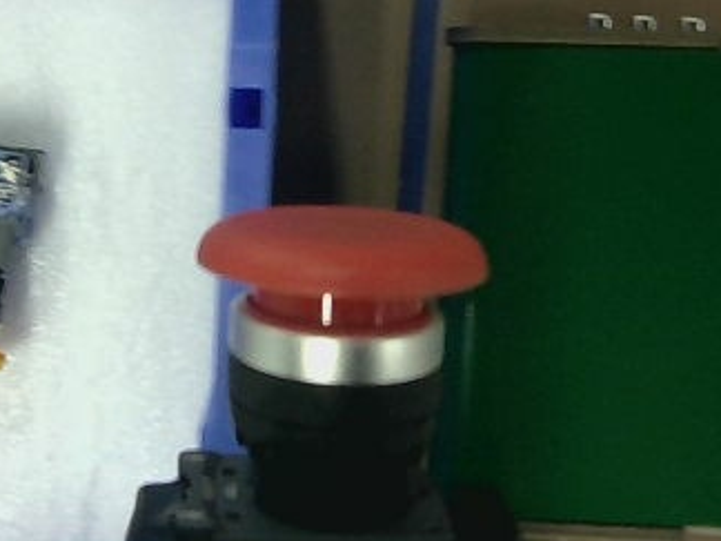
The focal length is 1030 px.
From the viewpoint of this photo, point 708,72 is 13 in away.
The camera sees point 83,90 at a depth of 14 in.
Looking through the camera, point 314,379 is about 5 in away.
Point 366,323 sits 5 in from the camera.
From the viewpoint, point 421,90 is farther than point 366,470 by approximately 10 in.
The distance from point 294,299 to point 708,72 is 9 in.
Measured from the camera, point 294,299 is 5 in away.
